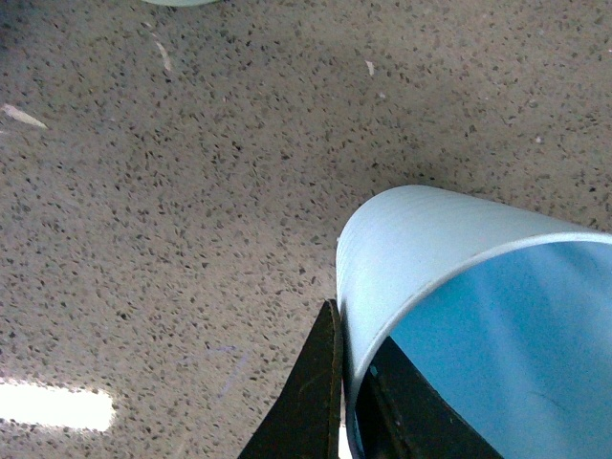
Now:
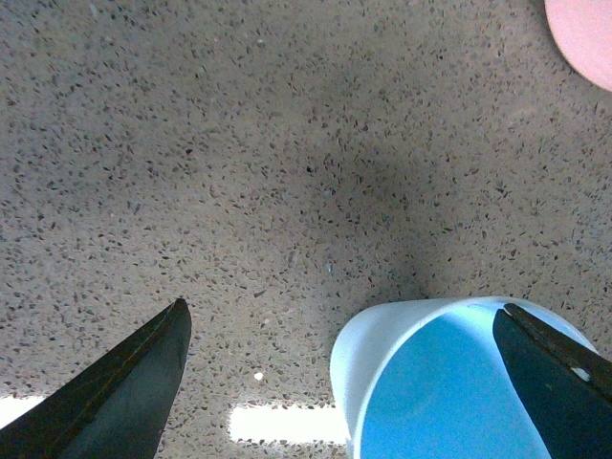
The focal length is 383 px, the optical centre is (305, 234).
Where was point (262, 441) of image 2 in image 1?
out of view
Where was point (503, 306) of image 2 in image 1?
on the gripper
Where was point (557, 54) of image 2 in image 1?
out of view
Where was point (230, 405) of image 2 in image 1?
out of view
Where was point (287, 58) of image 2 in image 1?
[561, 121]
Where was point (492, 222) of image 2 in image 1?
out of view
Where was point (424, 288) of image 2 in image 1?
out of view
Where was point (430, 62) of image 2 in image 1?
out of view
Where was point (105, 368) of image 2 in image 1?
on the gripper
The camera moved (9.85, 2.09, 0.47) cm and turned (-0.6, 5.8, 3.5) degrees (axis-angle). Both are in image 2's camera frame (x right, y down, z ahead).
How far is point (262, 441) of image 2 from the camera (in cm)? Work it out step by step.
Same point in image 1: out of view, so can't triangulate
Estimated depth: about 17.5 cm
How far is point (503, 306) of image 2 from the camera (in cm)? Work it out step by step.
Same point in image 1: it moves with the camera, so can't triangulate
Estimated depth: about 10.0 cm
